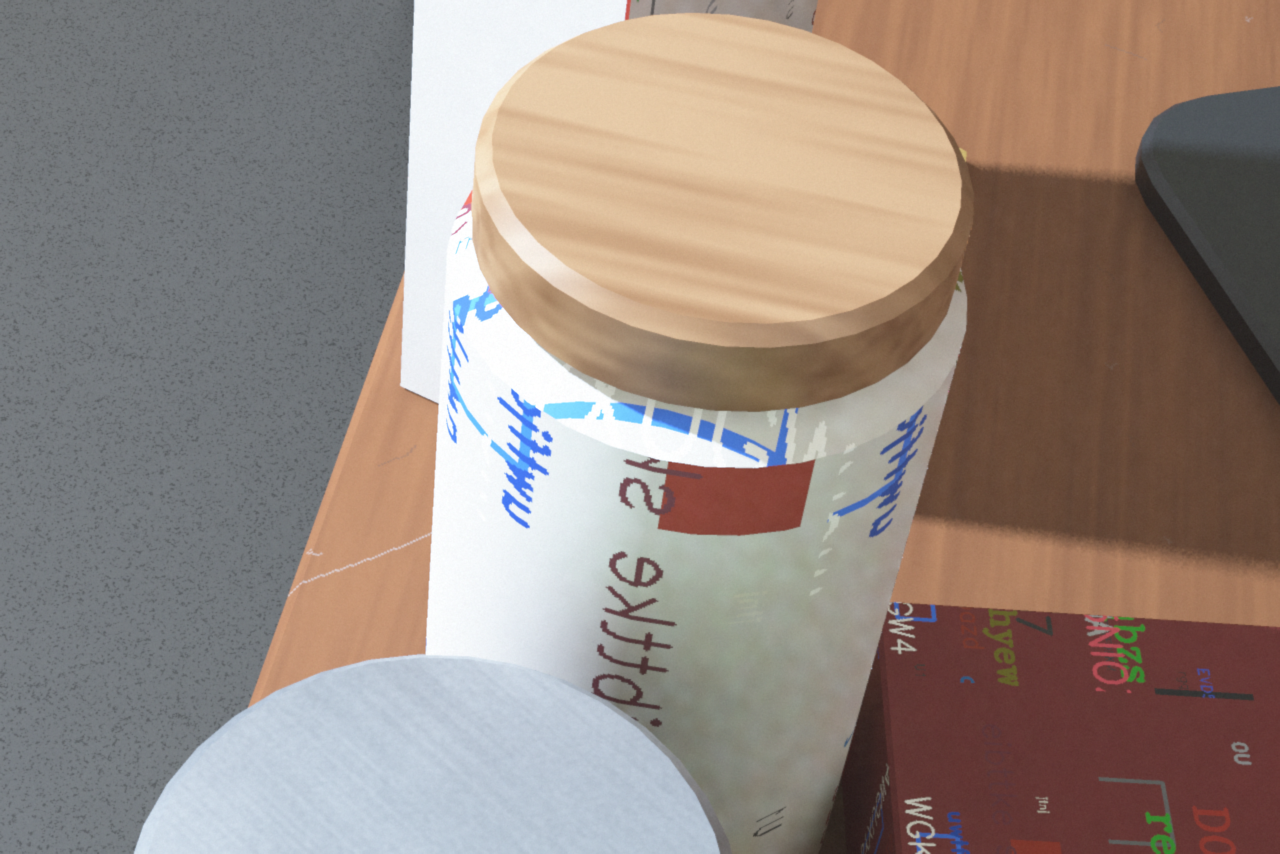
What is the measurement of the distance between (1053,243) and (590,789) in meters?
0.259

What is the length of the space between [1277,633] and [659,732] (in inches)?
4.74

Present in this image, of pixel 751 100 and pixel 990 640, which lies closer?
pixel 751 100

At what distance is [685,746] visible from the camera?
1.083 ft

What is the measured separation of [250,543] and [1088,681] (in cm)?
89.1

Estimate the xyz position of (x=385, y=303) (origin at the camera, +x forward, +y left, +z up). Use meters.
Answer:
(1.358, 0.147, 0.071)

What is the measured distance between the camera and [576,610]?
31.3cm

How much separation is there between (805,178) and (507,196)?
0.124 feet

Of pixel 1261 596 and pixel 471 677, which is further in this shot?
pixel 1261 596

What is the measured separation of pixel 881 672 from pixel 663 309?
0.119 metres

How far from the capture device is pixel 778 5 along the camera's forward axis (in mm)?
448

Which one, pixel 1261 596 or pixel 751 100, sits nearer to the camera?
pixel 751 100

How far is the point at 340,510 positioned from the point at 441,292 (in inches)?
1.76

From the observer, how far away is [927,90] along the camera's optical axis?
1.779 feet

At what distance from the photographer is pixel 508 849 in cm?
27.7

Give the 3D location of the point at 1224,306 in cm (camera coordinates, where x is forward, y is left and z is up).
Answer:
(49.4, -12.2, 2.5)

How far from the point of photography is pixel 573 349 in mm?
285

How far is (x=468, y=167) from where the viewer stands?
0.413m

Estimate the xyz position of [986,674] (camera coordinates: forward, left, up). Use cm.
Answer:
(37.8, -5.6, -4.0)

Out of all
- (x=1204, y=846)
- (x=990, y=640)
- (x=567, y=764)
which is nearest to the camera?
(x=567, y=764)

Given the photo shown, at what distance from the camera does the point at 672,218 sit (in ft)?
0.944

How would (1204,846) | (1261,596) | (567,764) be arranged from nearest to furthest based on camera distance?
1. (567,764)
2. (1204,846)
3. (1261,596)

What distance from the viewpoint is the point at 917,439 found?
0.999 feet
